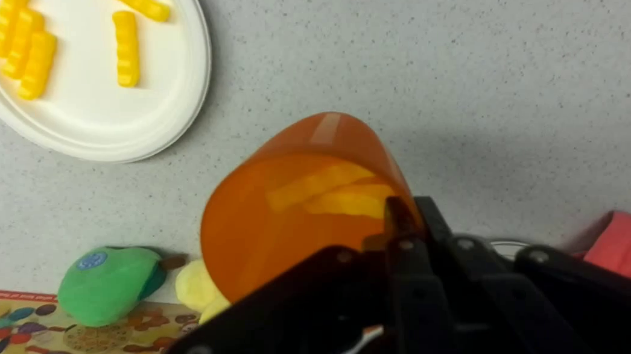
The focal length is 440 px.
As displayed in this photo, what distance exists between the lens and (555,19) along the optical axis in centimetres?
30.9

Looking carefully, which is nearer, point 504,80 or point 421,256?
point 421,256

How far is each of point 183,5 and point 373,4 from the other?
5.12 inches

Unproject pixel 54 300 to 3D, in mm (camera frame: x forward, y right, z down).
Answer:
(412, -239, 113)

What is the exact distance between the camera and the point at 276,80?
1.089 ft

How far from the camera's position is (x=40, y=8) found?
313 mm

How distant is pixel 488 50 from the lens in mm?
319

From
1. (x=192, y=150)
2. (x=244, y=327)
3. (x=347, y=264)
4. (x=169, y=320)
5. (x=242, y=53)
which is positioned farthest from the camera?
(x=169, y=320)

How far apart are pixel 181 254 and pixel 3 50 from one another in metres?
0.20

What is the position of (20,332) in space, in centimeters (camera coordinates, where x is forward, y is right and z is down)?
(37.7, -24.6, 13.0)

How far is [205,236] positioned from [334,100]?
202 mm

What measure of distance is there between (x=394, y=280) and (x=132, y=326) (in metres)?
0.36

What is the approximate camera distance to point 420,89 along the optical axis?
0.33 metres

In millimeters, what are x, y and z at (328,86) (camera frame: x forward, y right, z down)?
(333, 10, -68)

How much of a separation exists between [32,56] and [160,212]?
0.489 ft

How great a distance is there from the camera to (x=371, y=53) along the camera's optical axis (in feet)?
1.06

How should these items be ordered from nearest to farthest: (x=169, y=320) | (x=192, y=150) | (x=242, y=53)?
(x=242, y=53), (x=192, y=150), (x=169, y=320)

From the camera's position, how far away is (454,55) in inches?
12.62

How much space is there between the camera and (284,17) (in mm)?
314

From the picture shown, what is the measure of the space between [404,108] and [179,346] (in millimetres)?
279

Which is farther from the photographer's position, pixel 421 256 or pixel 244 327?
pixel 421 256

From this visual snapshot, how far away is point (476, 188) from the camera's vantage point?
36.3cm

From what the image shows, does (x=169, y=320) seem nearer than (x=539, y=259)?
No
